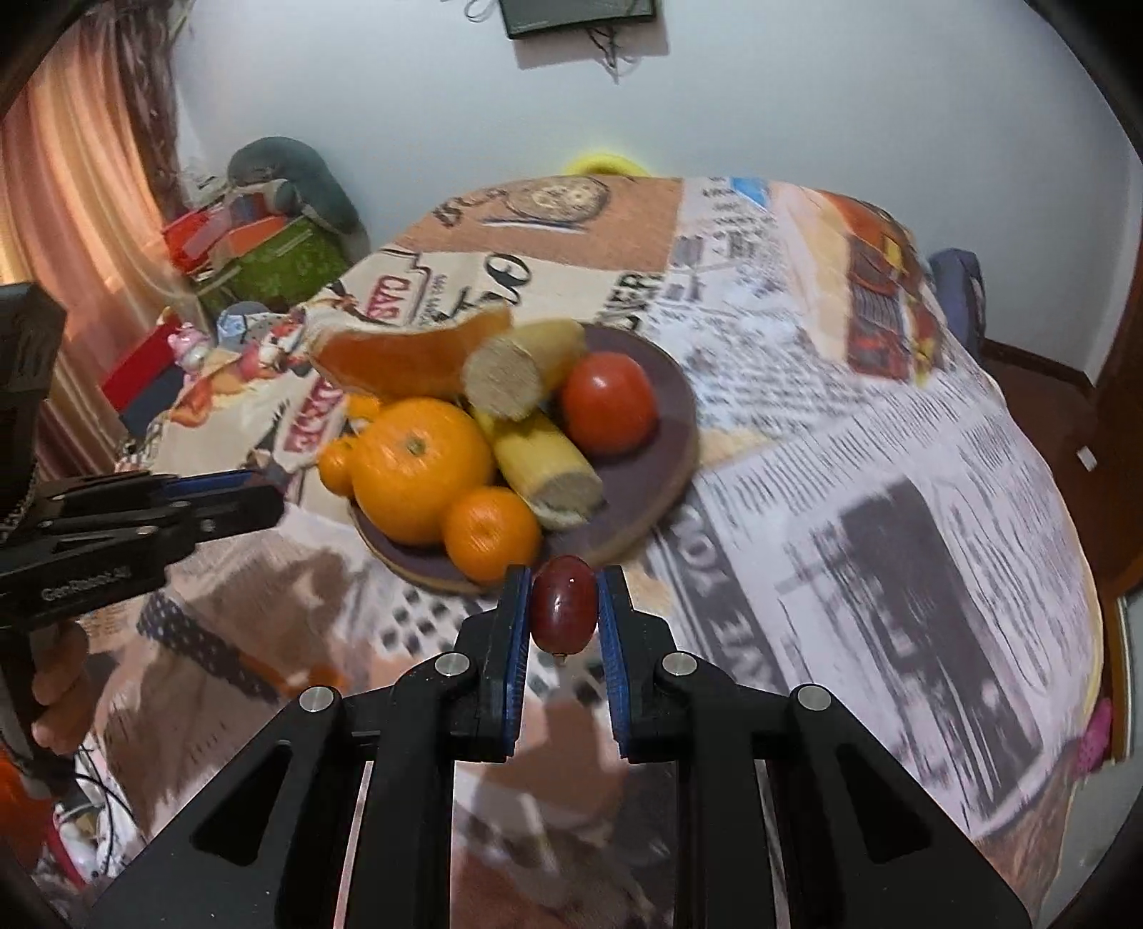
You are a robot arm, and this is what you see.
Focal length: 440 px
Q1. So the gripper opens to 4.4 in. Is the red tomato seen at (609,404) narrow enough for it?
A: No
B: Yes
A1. B

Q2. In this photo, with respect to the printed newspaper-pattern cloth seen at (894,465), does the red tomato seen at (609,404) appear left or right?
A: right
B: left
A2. B

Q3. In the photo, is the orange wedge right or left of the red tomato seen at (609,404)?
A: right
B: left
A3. B

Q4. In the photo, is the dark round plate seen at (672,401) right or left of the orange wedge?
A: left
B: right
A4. B

